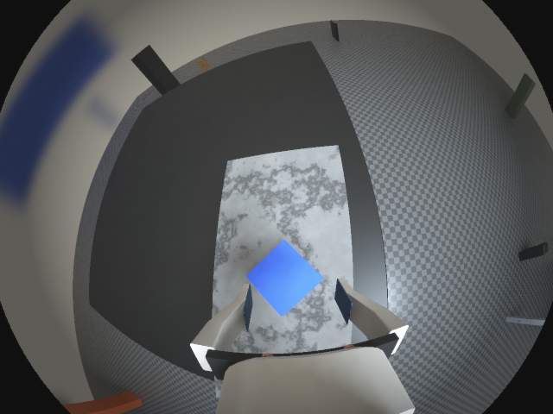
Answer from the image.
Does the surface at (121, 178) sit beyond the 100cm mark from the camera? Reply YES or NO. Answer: NO.
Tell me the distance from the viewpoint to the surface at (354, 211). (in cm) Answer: I'd estimate 28.1cm.
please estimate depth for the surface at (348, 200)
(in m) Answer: About 0.290m from the camera.
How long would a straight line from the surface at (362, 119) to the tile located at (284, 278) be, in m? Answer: roughly 1.324m
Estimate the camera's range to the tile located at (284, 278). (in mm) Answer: The depth is 267mm.
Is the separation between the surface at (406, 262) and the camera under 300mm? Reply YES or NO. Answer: NO.
